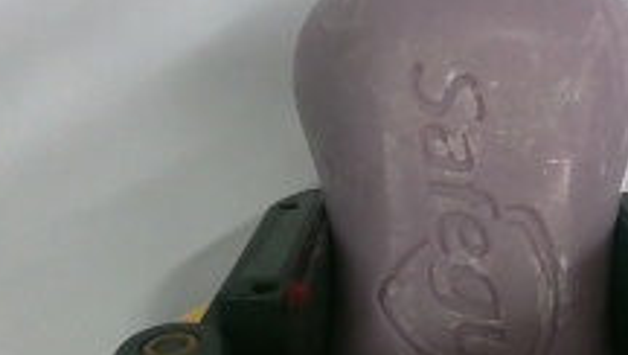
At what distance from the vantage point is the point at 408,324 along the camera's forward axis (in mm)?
79

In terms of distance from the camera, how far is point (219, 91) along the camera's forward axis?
0.553 ft

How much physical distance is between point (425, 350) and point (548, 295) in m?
0.017

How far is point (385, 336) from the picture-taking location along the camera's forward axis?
80 mm

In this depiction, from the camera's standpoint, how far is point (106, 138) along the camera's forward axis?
0.572 feet

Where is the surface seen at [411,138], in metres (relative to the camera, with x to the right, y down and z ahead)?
(0.013, -0.005, 0.081)

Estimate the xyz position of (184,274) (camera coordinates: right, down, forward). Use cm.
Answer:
(-3.3, 2.6, 17.2)

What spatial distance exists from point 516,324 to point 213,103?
0.367 ft

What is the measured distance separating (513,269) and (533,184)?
0.011 metres

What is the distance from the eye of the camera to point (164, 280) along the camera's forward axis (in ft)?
0.568

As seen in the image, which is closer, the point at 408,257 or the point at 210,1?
the point at 408,257

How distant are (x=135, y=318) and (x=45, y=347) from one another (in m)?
0.027

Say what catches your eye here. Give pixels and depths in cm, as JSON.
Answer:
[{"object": "soap bar", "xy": [475, 263], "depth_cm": 7.8}]

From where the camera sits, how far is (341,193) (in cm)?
8.6

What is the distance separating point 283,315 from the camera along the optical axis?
2.87 inches

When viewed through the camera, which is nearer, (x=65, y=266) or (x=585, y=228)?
(x=585, y=228)

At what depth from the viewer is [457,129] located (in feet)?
0.261
